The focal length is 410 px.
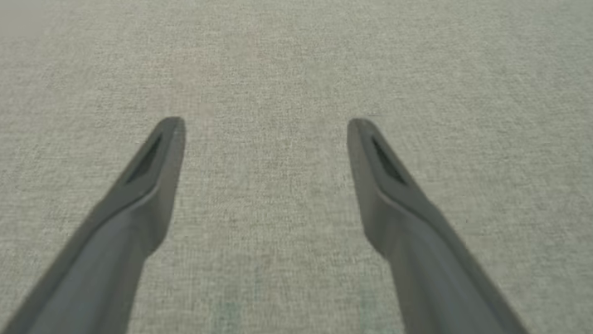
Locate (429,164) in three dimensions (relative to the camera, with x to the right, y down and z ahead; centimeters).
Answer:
(6.1, -0.2, 19.4)

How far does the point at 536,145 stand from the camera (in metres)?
0.203

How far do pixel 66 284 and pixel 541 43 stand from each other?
11.59 inches

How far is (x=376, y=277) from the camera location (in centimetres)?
16.0

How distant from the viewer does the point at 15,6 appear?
0.300 meters

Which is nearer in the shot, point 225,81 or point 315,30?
point 225,81

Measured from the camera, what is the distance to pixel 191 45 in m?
0.254

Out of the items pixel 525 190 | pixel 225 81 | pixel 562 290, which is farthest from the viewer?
pixel 225 81

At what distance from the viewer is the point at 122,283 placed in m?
0.071

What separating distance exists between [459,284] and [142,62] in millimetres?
225

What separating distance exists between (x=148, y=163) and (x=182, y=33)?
204 mm

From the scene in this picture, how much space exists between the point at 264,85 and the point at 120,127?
8.2 cm

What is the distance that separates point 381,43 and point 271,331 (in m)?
0.188

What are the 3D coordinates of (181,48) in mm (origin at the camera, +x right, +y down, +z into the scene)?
(-74, -77, 250)

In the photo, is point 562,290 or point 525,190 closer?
point 562,290

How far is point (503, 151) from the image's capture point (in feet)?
0.658

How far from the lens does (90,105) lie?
0.212m

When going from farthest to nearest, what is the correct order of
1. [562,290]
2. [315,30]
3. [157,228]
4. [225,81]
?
[315,30] > [225,81] > [562,290] > [157,228]

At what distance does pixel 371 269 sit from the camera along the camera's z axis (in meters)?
0.162

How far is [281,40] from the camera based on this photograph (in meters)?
0.260

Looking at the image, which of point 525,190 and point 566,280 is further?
point 525,190

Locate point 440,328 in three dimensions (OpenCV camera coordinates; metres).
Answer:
(0.022, 0.024, 0.067)

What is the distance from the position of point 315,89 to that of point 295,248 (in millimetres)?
98
